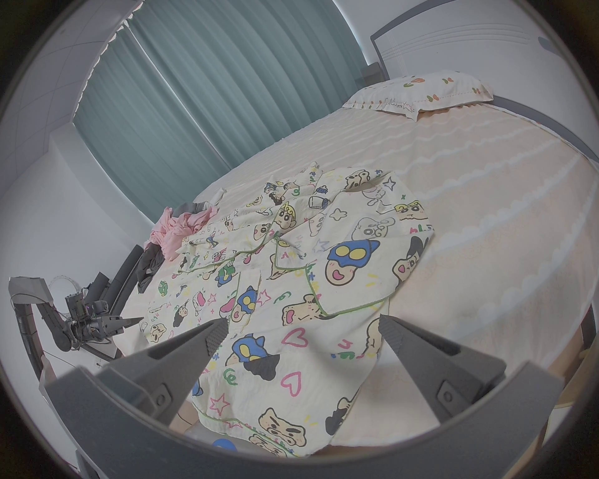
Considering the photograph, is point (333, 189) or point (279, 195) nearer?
point (333, 189)

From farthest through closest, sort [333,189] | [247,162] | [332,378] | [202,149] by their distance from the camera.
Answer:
[202,149] → [247,162] → [333,189] → [332,378]

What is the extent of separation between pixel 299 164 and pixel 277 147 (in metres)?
0.541

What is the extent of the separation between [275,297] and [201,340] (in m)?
0.119

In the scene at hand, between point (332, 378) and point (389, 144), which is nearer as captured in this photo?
point (332, 378)

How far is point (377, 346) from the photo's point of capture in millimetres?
99

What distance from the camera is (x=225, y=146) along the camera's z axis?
138.6cm

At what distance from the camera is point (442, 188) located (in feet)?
0.526

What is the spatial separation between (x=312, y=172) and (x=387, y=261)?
216mm

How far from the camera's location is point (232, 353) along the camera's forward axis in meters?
0.147

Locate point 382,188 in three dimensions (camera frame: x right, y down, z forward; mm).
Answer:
(123, -76, 217)

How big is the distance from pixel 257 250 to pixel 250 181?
18.00 inches

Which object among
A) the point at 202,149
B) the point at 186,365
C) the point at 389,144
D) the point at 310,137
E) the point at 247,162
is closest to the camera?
the point at 186,365

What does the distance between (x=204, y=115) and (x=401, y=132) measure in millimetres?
1692

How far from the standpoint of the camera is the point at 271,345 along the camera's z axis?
0.134m

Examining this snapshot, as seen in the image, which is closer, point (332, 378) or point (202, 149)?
point (332, 378)

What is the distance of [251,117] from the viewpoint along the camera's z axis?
1218 millimetres

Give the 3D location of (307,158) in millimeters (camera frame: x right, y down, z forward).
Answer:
(24, -251, 471)

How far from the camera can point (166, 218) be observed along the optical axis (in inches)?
22.69

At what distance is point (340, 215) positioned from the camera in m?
0.202

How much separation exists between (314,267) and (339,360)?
8.8cm

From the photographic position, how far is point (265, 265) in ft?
0.720

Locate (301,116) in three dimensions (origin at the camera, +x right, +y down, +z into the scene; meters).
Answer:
(0.015, -1.104, 1.238)
